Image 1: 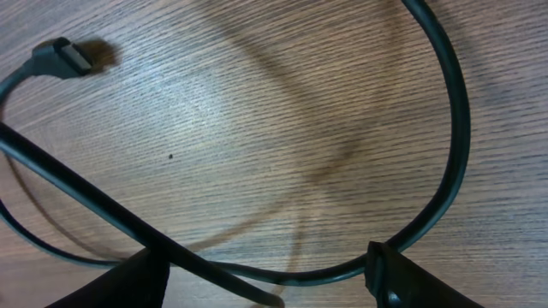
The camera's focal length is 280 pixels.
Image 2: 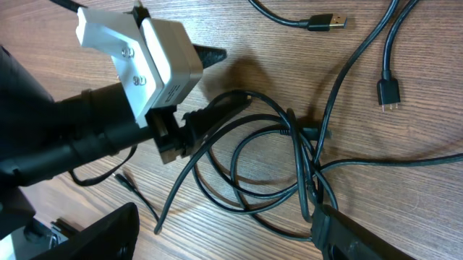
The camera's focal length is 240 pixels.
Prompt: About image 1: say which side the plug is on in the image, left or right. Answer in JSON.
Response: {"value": "left"}

